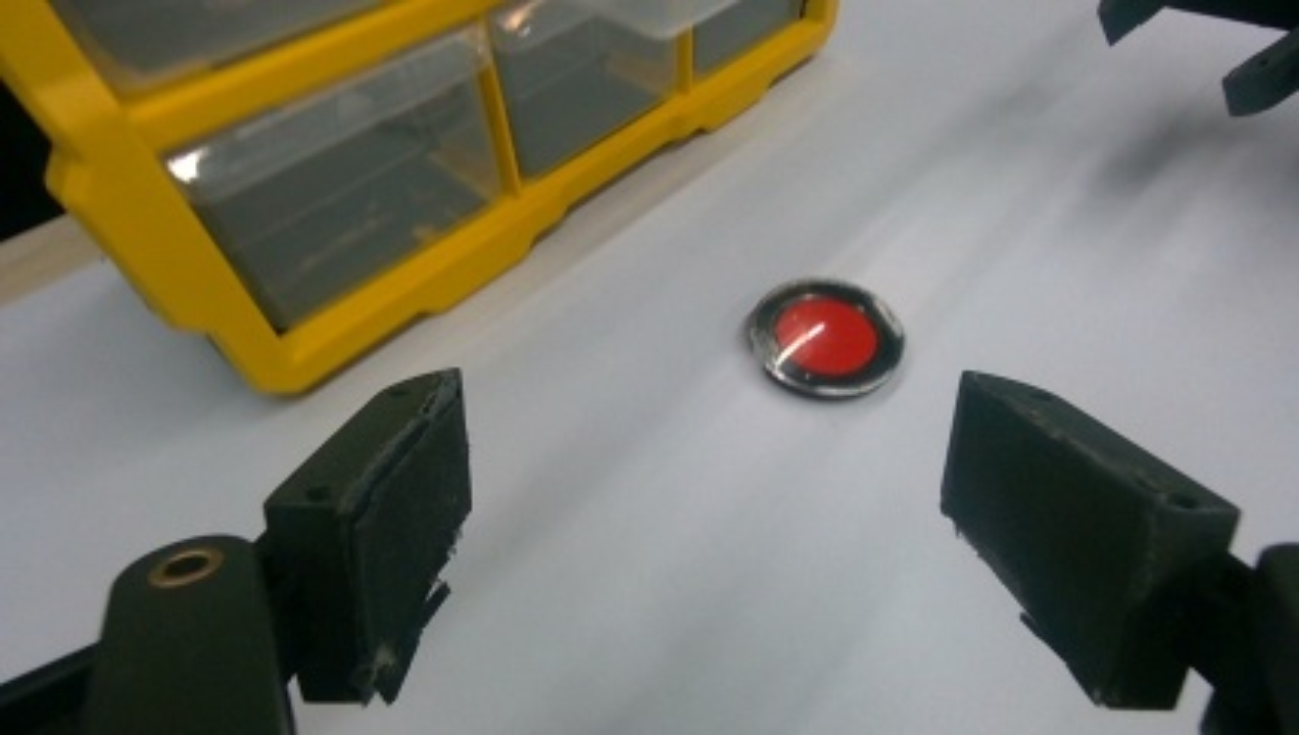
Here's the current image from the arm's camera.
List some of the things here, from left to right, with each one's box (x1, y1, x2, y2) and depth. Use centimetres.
yellow plastic drawer organizer: [0, 0, 836, 392]; 23.0 cm
red round button: [775, 297, 879, 377]; 27.5 cm

